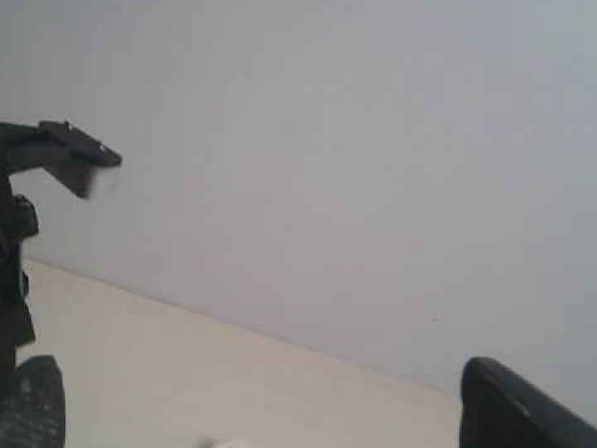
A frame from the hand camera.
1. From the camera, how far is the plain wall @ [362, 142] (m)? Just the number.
0.648
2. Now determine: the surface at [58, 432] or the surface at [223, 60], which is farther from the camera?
surface at [223, 60]
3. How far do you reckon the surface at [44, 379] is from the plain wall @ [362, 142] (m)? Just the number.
0.567
